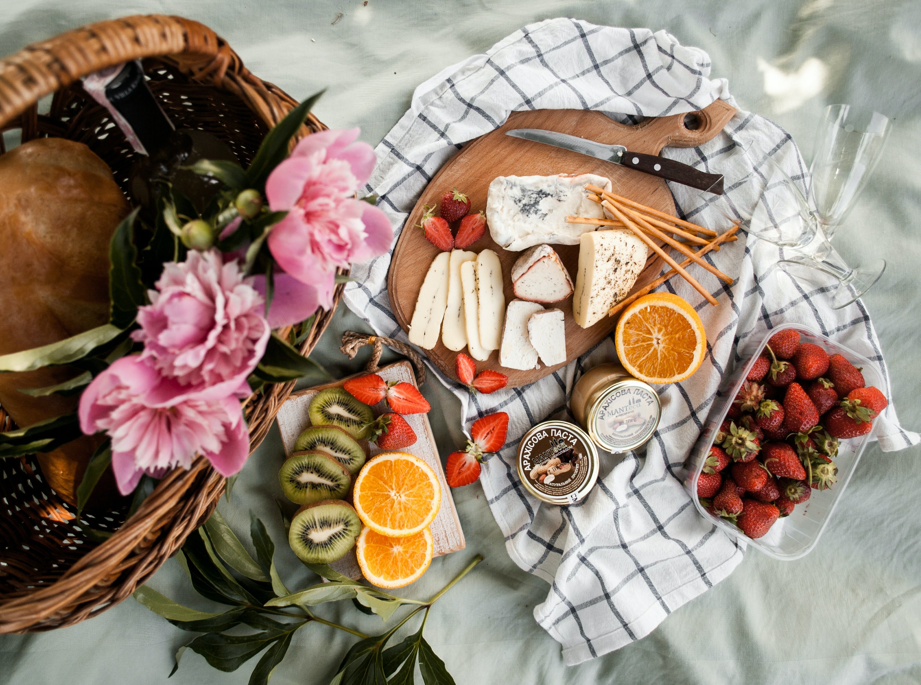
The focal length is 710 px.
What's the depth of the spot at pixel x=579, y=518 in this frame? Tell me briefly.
It's roughly 67.7 centimeters from the lens.
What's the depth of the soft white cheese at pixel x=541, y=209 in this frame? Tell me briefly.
It's roughly 65.3 centimeters from the lens.
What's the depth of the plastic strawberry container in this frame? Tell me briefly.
It's roughly 67.7 centimeters from the lens.
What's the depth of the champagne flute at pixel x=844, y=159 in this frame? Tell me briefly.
It's roughly 62.2 centimeters from the lens.
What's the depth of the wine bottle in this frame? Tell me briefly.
It's roughly 45.1 centimeters from the lens.
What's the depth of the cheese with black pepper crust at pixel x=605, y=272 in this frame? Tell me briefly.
It's roughly 64.1 centimeters from the lens.
